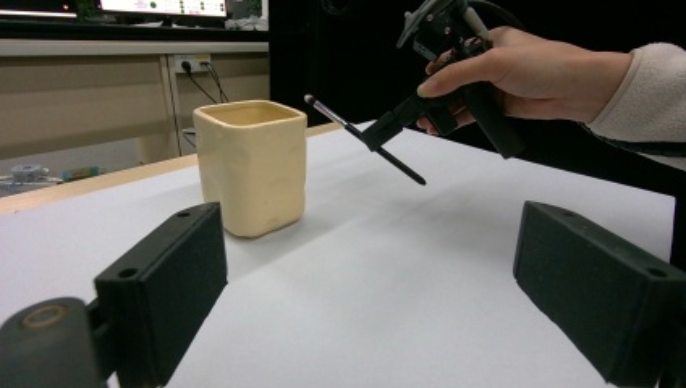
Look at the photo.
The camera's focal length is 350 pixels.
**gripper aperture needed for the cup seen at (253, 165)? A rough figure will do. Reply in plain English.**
The real width of the cup seen at (253, 165) is roughly 10 centimetres.

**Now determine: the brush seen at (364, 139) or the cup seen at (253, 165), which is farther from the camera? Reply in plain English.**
Between the brush seen at (364, 139) and the cup seen at (253, 165), the object deeper in the scene is the brush.

